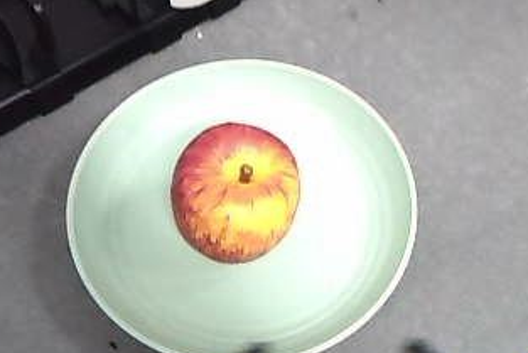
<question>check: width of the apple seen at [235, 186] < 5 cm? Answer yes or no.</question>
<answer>no</answer>
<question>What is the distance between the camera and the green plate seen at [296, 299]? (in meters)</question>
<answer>0.436 m</answer>
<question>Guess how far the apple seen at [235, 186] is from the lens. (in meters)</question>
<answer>0.397 m</answer>
